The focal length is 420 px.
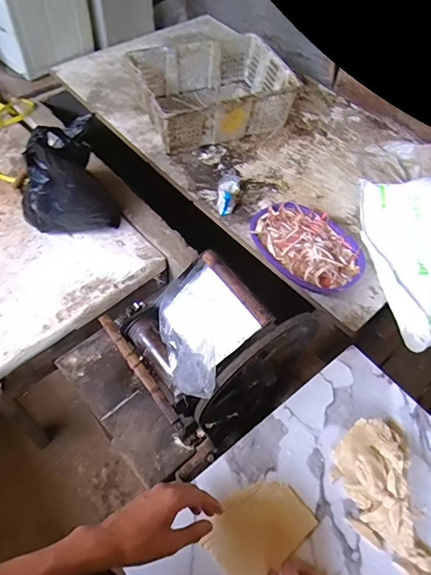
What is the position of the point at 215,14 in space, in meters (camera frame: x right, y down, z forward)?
(0.001, -1.137, 1.749)

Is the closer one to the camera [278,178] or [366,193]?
[366,193]

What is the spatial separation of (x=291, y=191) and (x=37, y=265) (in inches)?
29.66

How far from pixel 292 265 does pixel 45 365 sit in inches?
25.94

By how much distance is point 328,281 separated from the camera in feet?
3.324

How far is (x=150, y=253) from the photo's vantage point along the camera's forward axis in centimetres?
114.7

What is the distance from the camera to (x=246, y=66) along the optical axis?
4.980ft

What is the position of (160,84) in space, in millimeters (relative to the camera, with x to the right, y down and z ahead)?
(-192, -712, 1471)

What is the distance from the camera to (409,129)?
1462 mm

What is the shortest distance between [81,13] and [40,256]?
0.956 meters

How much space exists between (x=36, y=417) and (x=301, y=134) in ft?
4.331

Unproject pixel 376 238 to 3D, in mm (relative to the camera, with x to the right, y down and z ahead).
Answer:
(411, -124, 1073)

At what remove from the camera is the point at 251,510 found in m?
0.586

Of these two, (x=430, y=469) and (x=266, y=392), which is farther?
(x=266, y=392)

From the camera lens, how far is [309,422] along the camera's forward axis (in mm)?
669

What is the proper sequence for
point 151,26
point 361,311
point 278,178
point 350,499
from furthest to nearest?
1. point 151,26
2. point 278,178
3. point 361,311
4. point 350,499

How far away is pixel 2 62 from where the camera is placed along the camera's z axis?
1.586 metres

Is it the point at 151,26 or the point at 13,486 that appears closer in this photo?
the point at 13,486

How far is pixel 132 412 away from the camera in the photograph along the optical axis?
2.893 feet

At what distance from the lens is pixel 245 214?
3.946ft

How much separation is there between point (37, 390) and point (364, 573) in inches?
47.70

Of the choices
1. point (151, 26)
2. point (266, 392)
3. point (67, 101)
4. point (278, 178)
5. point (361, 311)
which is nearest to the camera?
point (266, 392)

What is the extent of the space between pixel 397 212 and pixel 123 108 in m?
0.960
